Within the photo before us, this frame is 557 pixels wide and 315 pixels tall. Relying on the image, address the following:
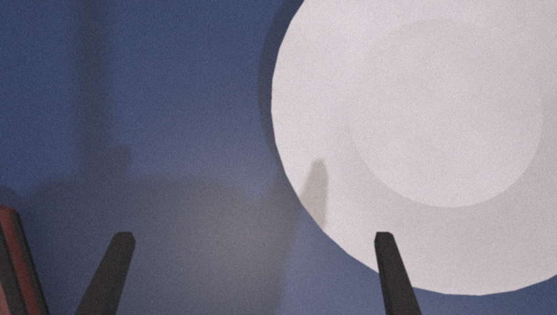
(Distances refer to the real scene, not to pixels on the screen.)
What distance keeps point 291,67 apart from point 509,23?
3.97 inches

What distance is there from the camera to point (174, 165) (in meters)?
0.186

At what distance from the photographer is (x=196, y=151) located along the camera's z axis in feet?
0.611

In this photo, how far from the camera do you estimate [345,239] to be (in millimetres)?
162

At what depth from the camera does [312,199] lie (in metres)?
0.165

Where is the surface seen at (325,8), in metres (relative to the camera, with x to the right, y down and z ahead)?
(0.020, -0.064, 0.177)

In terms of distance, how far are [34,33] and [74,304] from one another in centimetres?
12.6

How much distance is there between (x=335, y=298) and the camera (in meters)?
0.177

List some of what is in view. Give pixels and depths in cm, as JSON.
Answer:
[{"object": "plate", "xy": [426, 134], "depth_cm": 18.2}]

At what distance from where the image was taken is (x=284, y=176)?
0.184 m

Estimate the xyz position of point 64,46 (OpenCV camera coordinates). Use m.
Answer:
(-0.101, -0.052, 0.193)

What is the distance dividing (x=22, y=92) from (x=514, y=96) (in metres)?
0.224

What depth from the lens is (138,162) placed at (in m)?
0.186

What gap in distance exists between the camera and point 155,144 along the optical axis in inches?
7.36

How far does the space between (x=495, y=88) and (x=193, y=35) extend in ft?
0.458
